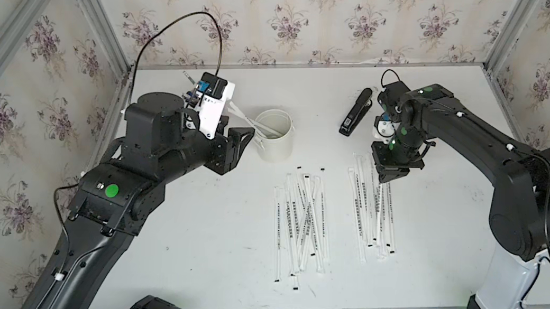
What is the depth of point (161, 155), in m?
0.48
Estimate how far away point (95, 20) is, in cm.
109.4
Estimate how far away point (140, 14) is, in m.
1.12
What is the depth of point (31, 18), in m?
0.79
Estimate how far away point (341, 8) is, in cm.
112.3
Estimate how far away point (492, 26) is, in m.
1.18
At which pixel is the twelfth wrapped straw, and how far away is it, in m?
(287, 175), 0.986 m
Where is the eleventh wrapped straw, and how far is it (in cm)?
(322, 187), 95.7 cm
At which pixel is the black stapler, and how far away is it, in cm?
(360, 109), 108.5 cm
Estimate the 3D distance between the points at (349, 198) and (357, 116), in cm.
24.1
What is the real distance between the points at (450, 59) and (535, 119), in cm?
31.5
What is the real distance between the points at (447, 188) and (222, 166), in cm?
63.0
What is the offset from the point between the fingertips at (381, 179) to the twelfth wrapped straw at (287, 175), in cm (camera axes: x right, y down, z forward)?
-21.5, 1.0, 10.4
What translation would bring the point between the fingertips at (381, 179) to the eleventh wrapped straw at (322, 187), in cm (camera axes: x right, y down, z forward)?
-12.8, 3.5, 7.4
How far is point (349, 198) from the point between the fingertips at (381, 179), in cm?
10.5
